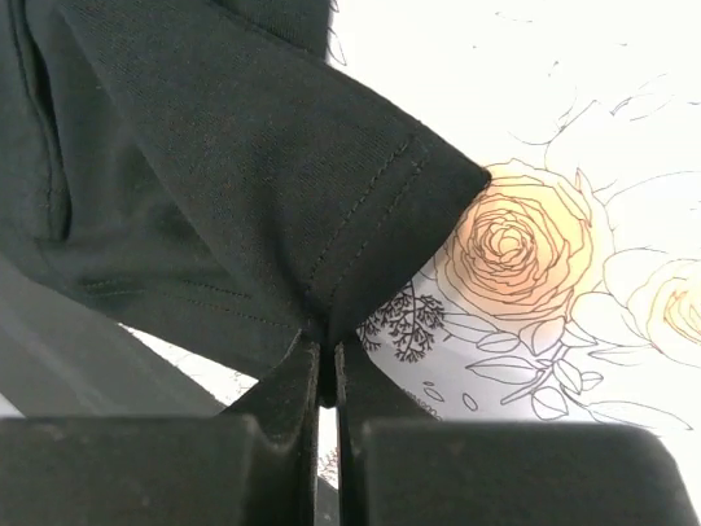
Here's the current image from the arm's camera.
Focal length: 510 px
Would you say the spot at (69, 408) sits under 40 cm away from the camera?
Yes
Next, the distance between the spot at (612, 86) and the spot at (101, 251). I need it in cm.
Roughly 17.4 cm in a straight line.
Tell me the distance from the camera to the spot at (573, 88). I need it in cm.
It's about 10.3 cm away.
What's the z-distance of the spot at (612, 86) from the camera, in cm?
The depth is 10.0 cm.
